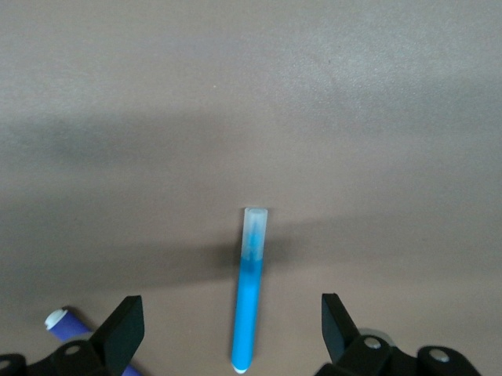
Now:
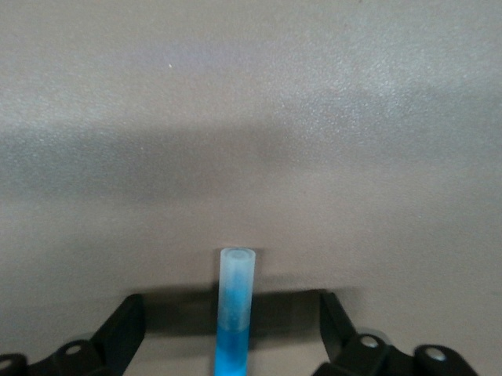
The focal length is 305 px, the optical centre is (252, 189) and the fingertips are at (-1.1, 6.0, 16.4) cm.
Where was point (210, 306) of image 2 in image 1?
[234, 245]
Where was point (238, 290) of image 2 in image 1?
[256, 234]
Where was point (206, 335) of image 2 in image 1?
[231, 265]
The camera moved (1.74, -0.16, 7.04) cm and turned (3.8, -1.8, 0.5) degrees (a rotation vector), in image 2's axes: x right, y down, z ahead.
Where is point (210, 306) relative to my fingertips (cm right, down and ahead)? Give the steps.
Same point in image 1: (234, 245)
Lens distortion: small
Corrected for the turn = (234, 245) rotated by (-3.8, 1.8, -0.5) degrees = (244, 266)
Parallax in y = 266 - 306 = -40 px
Pixels from centre = 266 - 189 = 77 px
Depth = (focal length * move down - pixels from centre * move ahead) / parallax = (305 * (-0.16) - 77 * 7.04) / (-40) = (-48.8 - 542.08) / (-40) = -590.88 / (-40) = 14.8 cm
Right of the camera = (x - centre x) * depth / focal length = (210 - 252) * 14.8 / 305 = -2.0 cm
Down from the camera = (y - centre y) * depth / focal length = (306 - 189) * 14.8 / 305 = 5.7 cm
From the fingertips = (right, down, depth) - fingertips = (-2.0, 5.7, 14.8) - (-1.1, 6.0, 16.4) = (-0.9, -0.3, -1.6) cm
Would the fingertips close on that exact spot? yes
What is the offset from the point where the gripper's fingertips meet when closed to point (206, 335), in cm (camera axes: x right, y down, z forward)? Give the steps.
Same point in image 1: (231, 265)
Lens distortion: small
Corrected for the turn = (231, 265) rotated by (-3.8, 1.8, -0.5) degrees = (241, 287)
Parallax in y = 287 - 335 = -48 px
Pixels from centre = 287 - 189 = 98 px
Depth = (focal length * move down - pixels from centre * move ahead) / parallax = (305 * (-0.16) - 98 * 7.04) / (-48) = (-48.8 - 689.92) / (-48) = -738.72 / (-48) = 15.4 cm
Right of the camera = (x - centre x) * depth / focal length = (206 - 252) * 15.4 / 305 = -2.3 cm
Down from the camera = (y - centre y) * depth / focal length = (335 - 189) * 15.4 / 305 = 7.4 cm
From the fingertips = (right, down, depth) - fingertips = (-2.3, 7.4, 15.4) - (-1.1, 6.0, 16.4) = (-1.2, 1.4, -1.0) cm
Would the fingertips close on that exact spot? maybe
